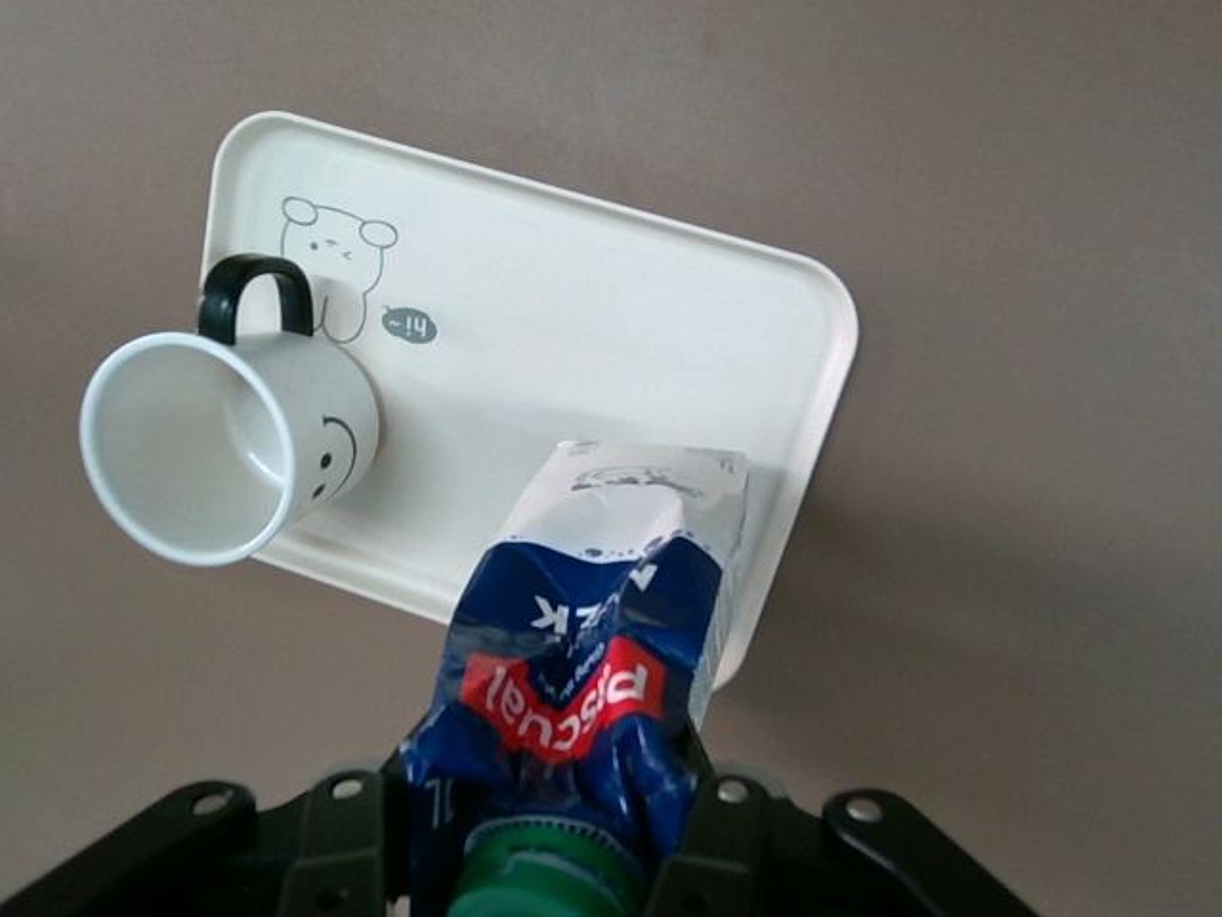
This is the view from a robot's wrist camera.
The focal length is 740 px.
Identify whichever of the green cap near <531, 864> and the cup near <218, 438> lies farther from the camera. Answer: the cup
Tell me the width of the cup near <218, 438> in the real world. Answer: about 11.7 cm
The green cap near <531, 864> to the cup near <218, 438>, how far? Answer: about 32.6 cm
